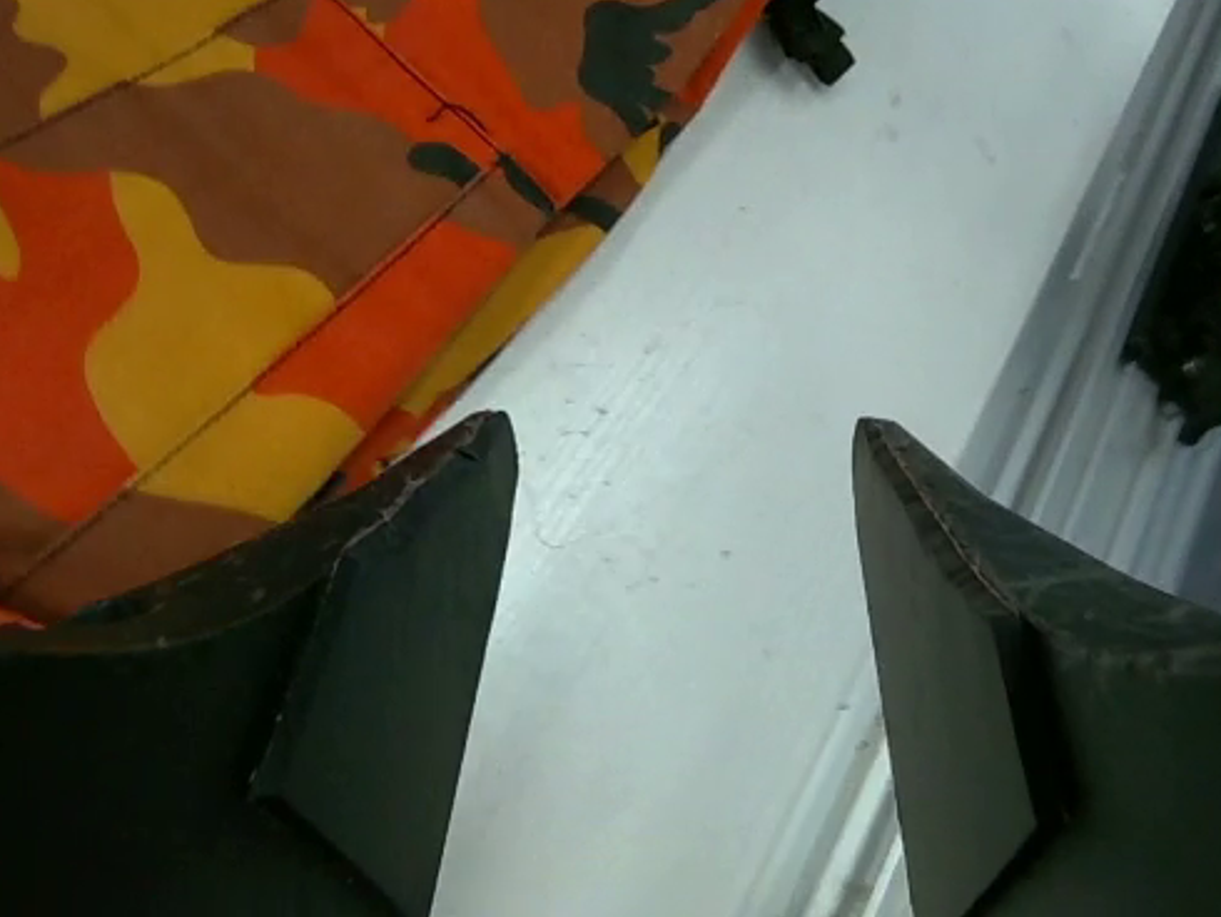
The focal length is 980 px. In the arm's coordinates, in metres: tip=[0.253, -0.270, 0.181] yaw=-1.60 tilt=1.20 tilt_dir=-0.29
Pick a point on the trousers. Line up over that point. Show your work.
Trousers: at (237, 98)
Where the gripper would land: (392, 499)
Offset right in the picture: about -0.057 m
Offset up in the picture: about 0.098 m
Picture right, in the arm's axes = (cos(yaw), sin(yaw)) = (cos(-1.60), sin(-1.60)) = (-0.029, -1.000)
Picture up, in the arm's axes = (-sin(yaw), cos(yaw)) = (1.000, -0.029)
Move = offset right * picture right + offset up * picture up = -0.057 * (-0.029, -1.000) + 0.098 * (1.000, -0.029) = (0.100, 0.054) m
Target = tip + move = (0.253, -0.270) + (0.100, 0.054) = (0.353, -0.216) m
Distance to move = sqrt(0.100^2 + 0.054^2) = 0.114 m
Lined up already (within 0.02 m)? 0.114 >= 0.02, so no
